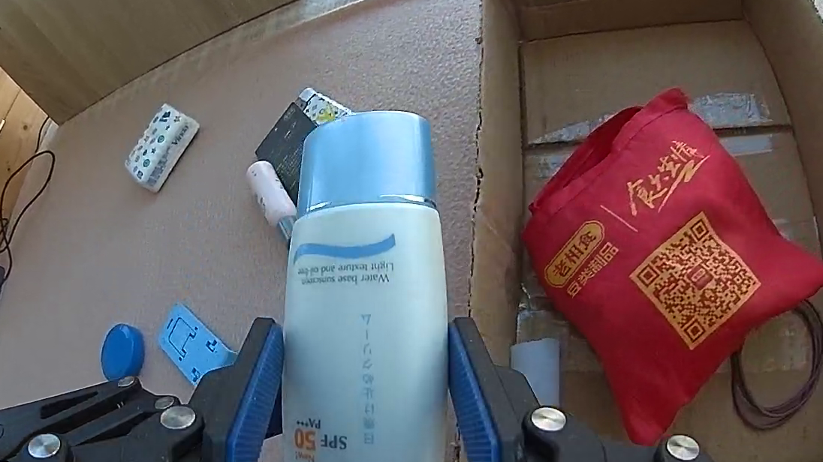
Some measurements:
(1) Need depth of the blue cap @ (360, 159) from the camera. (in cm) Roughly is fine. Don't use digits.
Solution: Twelve centimetres.
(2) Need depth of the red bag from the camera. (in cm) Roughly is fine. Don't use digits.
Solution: Fourteen centimetres.
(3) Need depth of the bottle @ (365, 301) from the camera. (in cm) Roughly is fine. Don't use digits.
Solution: Eleven centimetres.
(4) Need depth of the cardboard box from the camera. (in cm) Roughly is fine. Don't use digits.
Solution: Twenty-four centimetres.
